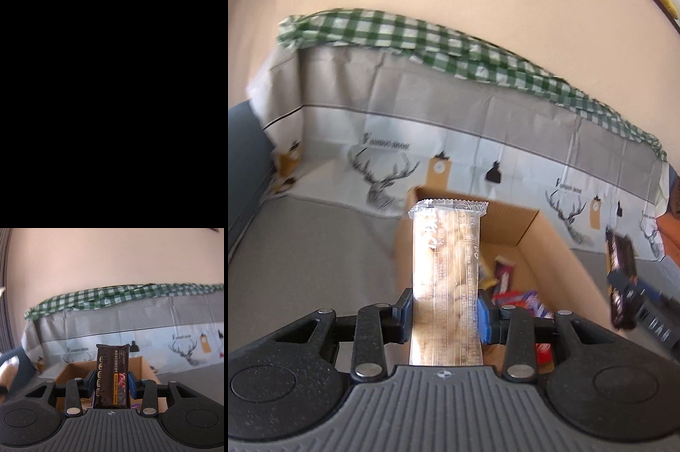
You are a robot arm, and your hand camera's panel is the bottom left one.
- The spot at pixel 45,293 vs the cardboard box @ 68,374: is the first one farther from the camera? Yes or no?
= Yes.
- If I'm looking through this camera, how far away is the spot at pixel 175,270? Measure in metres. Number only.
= 0.793
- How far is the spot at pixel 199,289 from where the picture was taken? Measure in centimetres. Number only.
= 70.2
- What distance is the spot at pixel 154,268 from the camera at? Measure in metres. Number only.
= 0.807
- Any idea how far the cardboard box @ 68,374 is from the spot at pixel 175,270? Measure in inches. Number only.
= 38.9
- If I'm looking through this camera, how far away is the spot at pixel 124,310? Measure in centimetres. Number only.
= 73.0
